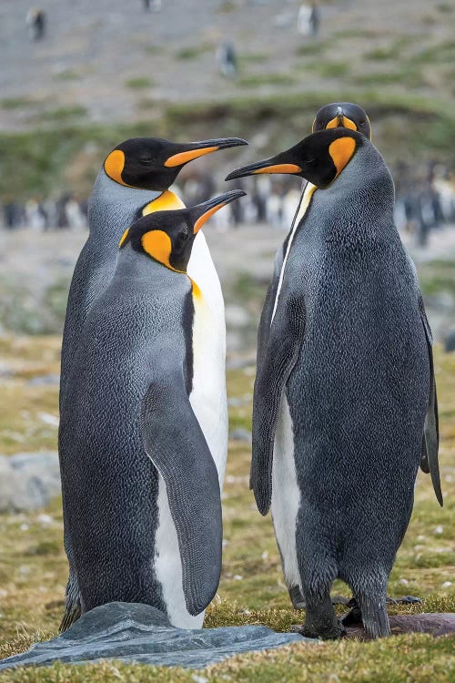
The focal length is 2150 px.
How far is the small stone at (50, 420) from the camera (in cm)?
3403.1
